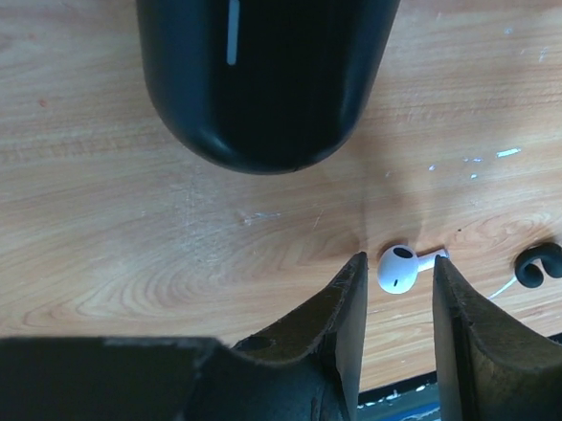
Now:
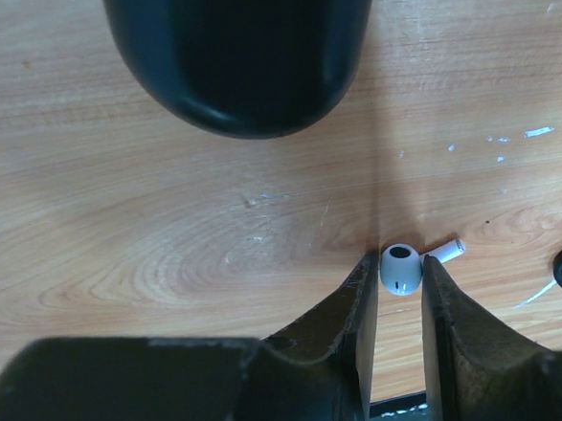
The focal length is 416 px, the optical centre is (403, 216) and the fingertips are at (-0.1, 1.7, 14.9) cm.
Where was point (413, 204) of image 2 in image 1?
[396, 216]
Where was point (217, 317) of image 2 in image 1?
[203, 326]
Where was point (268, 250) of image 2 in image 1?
[258, 262]
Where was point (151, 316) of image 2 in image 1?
[136, 329]
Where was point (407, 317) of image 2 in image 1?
[382, 316]
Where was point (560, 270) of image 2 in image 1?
[521, 269]
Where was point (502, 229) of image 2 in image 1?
[472, 235]
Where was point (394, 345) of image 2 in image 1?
[369, 343]
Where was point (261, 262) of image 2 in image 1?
[250, 274]
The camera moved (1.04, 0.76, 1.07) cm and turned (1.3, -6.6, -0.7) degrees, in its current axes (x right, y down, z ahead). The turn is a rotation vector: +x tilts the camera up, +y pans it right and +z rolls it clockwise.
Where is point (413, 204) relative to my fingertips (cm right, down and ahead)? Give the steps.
Match in image 1: (396, 216)
Lens distortion: small
With the camera's turn undone = (396, 216) rotated by (-1.3, 6.6, 0.7) degrees = (444, 226)
Parallax in x = 444 - 413 = 31 px
Pixels from centre = 444 - 403 = 41 px
Depth = (focal length * move right - pixels from centre * move ahead) / parallax = (416 * 1.04 - 41 * 1.07) / 31 = (432.64 - 43.87) / 31 = 388.77 / 31 = 12.5 cm
Right of the camera = (x - centre x) * depth / focal length = (413 - 403) * 12.5 / 416 = 0.3 cm
Down from the camera = (y - centre y) * depth / focal length = (204 - 216) * 12.5 / 416 = -0.4 cm
Offset = (right, down, depth) - fingertips = (0.3, -0.4, 12.5) - (-0.1, 1.7, 14.9) = (0.4, -2.1, -2.4) cm
Is that point where the fingertips would close? no
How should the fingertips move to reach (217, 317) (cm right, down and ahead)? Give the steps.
Match in image 1: (203, 326)
Lens distortion: small
With the camera's turn undone = (203, 326) rotated by (-1.3, 6.6, 0.7) degrees = (257, 329)
Parallax in x = 257 - 217 = 40 px
Pixels from centre = 257 - 403 = -146 px
Depth = (focal length * move right - pixels from centre * move ahead) / parallax = (416 * 1.04 - (-146) * 1.07) / 40 = (432.64 - (-156.22)) / 40 = 588.86 / 40 = 14.7 cm
Right of the camera = (x - centre x) * depth / focal length = (217 - 403) * 14.7 / 416 = -6.6 cm
Down from the camera = (y - centre y) * depth / focal length = (317 - 216) * 14.7 / 416 = 3.6 cm
Offset = (right, down, depth) - fingertips = (-6.6, 3.6, 14.7) - (-0.1, 1.7, 14.9) = (-6.5, 1.9, -0.2) cm
Is that point where the fingertips would close? no
